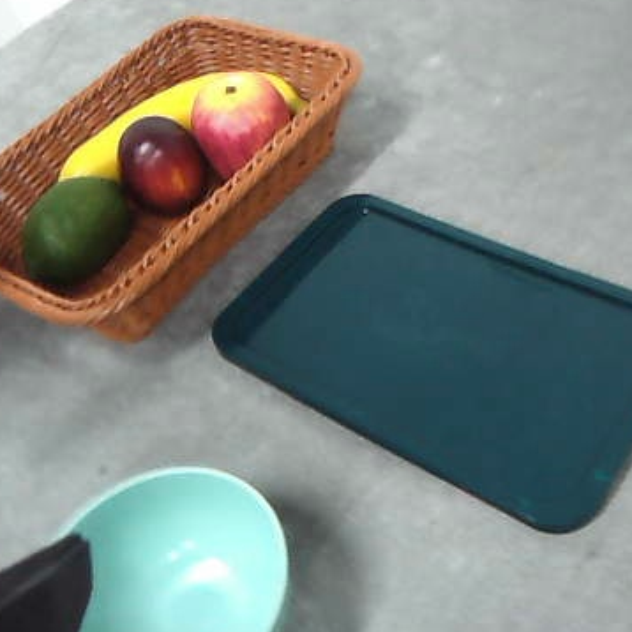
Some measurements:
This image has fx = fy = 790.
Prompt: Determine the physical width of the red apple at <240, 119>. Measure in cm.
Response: Close to 7 cm.

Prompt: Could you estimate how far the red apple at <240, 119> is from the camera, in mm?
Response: 524 mm or so.

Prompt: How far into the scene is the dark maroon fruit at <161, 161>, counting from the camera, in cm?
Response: About 53 cm from the camera.

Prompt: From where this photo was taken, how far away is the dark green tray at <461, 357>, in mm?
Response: The dark green tray at <461, 357> sits about 471 mm away.

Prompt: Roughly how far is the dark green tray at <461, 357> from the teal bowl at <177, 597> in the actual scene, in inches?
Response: Looks like 8 in.

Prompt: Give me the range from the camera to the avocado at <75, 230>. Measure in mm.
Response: It's about 516 mm away.

